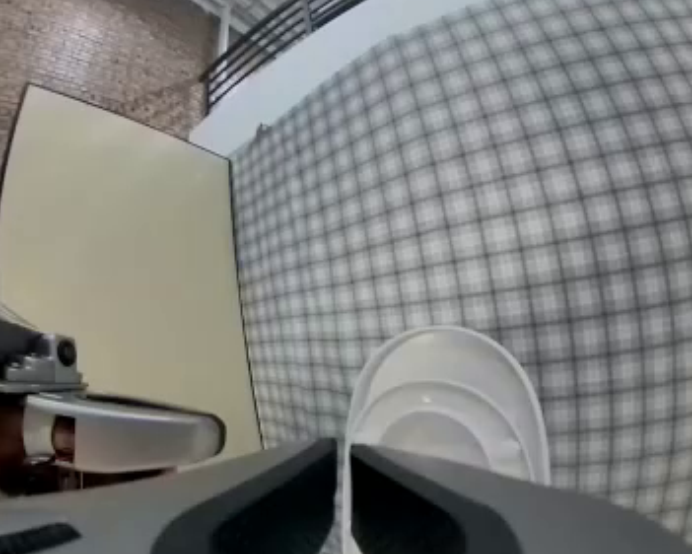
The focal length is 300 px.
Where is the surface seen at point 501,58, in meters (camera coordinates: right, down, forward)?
(0.388, -0.551, 0.608)

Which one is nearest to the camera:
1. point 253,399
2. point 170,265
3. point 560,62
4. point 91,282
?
point 560,62

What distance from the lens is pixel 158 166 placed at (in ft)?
3.200

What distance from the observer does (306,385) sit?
3.197 feet

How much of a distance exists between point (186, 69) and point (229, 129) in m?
1.339

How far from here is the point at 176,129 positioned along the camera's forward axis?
2595 mm

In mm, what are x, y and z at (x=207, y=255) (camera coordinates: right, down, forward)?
(-553, -91, 1128)

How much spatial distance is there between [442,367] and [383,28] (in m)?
1.983

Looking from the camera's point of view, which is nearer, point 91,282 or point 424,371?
point 424,371

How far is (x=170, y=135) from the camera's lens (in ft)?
3.379

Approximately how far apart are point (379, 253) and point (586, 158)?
21.38 inches

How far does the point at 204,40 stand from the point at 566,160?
415.1 centimetres

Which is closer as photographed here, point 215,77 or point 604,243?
point 604,243

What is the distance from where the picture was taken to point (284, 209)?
3.430 ft

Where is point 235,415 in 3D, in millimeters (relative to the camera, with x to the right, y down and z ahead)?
(-447, 556, 1085)

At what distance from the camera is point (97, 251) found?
29.60 inches

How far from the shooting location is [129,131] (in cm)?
87.5

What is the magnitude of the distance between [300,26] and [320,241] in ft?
7.685

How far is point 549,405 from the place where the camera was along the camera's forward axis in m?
0.544

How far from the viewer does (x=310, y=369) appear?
963mm

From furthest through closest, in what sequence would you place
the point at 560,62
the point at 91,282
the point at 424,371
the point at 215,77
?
the point at 215,77 → the point at 91,282 → the point at 560,62 → the point at 424,371

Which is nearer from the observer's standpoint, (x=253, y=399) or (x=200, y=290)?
(x=200, y=290)

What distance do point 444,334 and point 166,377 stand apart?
2.946 feet
